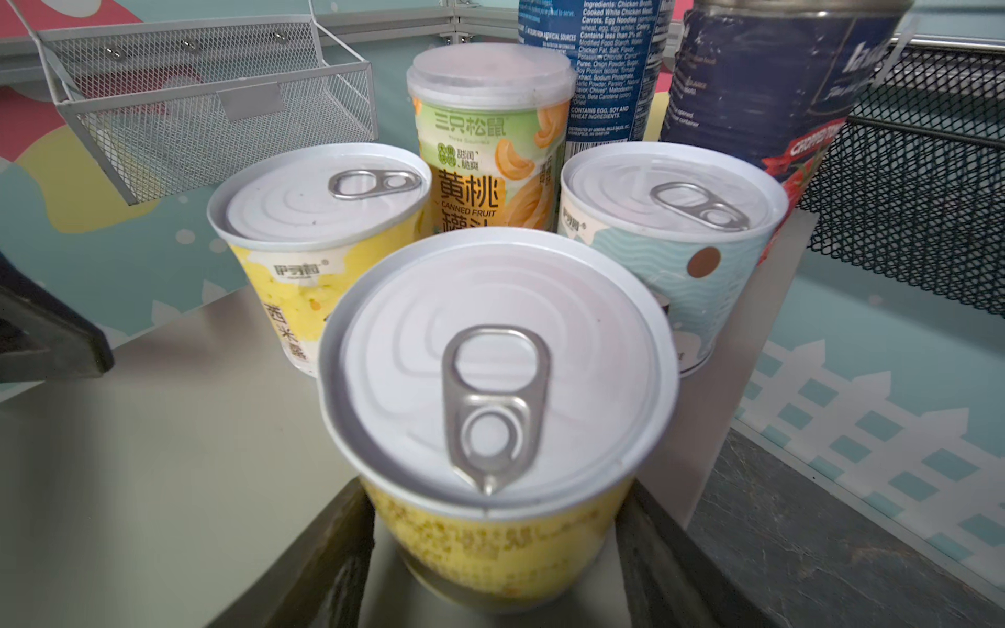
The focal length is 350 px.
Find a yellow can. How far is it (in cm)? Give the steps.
Pixel: (497, 360)
Opposite edges: (328, 320), (629, 482)
Span in pixels = √((629 - 328)² + (482 - 320)²) = 342 px
Real span ≈ 6.7 cm
Depth = focal length · real span / span in pixels = 350 · 6.7 / 342 = 6.9 cm
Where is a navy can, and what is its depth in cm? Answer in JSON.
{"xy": [609, 33], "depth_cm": 17.1}
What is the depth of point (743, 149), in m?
0.150
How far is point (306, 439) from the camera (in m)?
0.124
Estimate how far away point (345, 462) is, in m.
0.119
